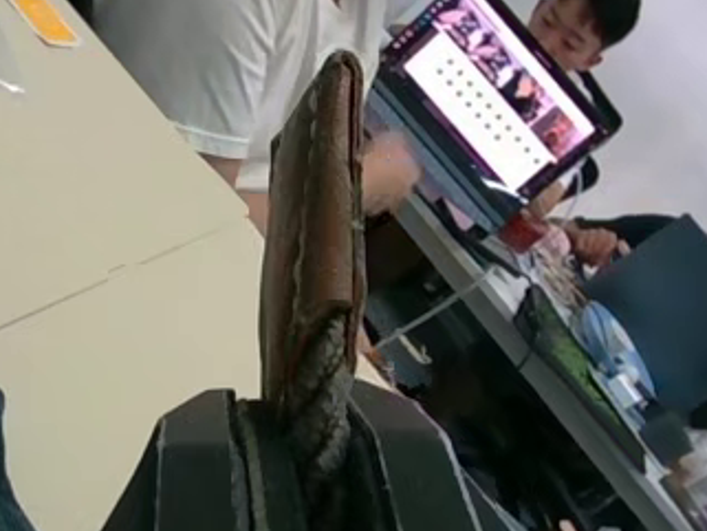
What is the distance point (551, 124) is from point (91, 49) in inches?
43.18

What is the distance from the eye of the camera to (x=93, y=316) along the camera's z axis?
1.358 ft

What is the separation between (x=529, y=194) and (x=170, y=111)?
0.915 meters

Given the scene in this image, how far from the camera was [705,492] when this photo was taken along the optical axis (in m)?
1.366

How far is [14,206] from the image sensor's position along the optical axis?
0.420 metres

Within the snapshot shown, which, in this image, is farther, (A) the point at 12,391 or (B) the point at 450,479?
(A) the point at 12,391

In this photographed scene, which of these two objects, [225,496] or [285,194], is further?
[285,194]

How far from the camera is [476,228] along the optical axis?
149.8 cm

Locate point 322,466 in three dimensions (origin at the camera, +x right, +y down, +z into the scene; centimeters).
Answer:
(-0.3, 1.7, 7.2)

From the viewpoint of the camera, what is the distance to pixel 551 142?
5.208 ft

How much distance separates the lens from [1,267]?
0.381 meters

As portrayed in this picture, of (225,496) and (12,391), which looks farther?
(12,391)

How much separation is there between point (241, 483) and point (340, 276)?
0.020 m

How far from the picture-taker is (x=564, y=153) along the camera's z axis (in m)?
1.587

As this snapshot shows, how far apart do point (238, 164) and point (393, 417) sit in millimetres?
777

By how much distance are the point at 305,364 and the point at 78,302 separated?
1.175 ft

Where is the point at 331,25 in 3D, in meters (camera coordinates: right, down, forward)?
(-0.028, -0.264, 1.002)

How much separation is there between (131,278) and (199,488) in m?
0.411

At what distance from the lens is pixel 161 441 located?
71 mm

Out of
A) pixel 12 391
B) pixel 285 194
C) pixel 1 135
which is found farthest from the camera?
pixel 1 135

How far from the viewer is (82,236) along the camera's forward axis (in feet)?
1.479

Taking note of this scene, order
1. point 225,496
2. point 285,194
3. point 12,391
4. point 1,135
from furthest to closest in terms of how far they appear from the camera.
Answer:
point 1,135, point 12,391, point 285,194, point 225,496

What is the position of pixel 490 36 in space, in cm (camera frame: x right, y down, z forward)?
(22.8, -38.8, 157.8)
